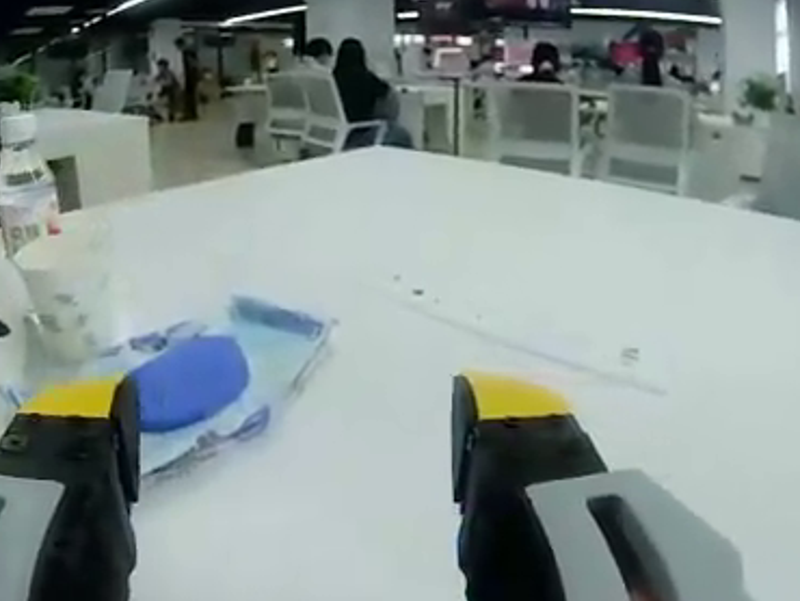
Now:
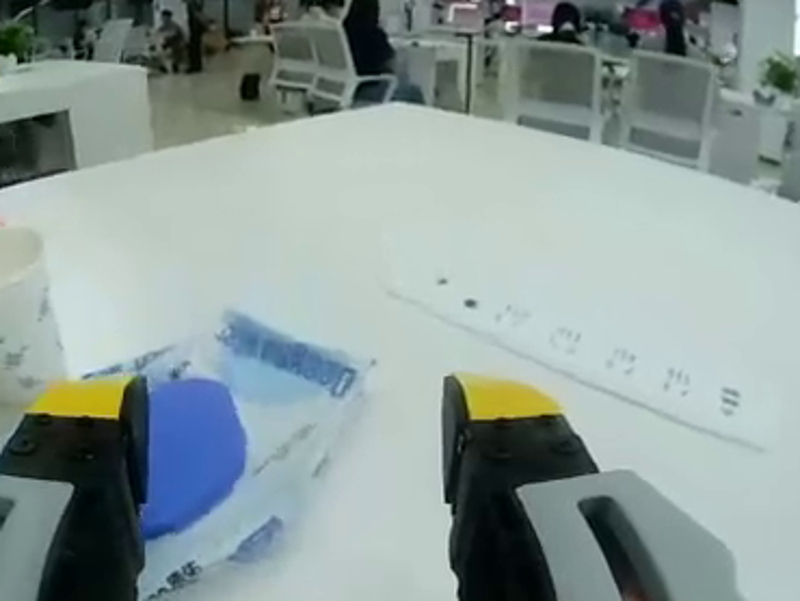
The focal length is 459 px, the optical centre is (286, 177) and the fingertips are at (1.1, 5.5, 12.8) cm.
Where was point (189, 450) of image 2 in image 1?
[204, 377]
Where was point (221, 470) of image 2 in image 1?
[230, 387]
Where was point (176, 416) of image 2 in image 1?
[194, 358]
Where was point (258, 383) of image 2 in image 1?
[257, 338]
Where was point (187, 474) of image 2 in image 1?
[202, 390]
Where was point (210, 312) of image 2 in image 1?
[220, 301]
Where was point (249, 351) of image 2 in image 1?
[251, 319]
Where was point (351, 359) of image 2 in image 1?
[321, 319]
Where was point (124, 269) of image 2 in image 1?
[150, 275]
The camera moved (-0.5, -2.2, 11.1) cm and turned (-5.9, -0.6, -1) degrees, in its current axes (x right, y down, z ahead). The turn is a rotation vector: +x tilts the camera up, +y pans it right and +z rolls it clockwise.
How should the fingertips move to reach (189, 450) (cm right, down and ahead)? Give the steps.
Same point in image 1: (204, 377)
Lens distortion: too large to triangulate
Depth by eye ~ 16.9 cm
Right of the camera ~ -4.2 cm
Down from the camera ~ 11.8 cm
From the fingertips = (right, down, depth) - fingertips = (-4.2, 11.8, 16.9) - (1.1, 5.5, 12.8) = (-5.3, 6.3, 4.1) cm
If I closed now, would that point be between the fingertips? no
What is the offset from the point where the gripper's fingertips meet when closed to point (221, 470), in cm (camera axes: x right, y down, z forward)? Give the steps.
Same point in image 1: (230, 387)
Lens distortion: too large to triangulate
Depth by eye ~ 15.9 cm
Right of the camera ~ -2.7 cm
Down from the camera ~ 12.0 cm
From the fingertips = (right, down, depth) - fingertips = (-2.7, 12.0, 15.9) - (1.1, 5.5, 12.8) = (-3.8, 6.5, 3.1) cm
If I closed now, would that point be between the fingertips? no
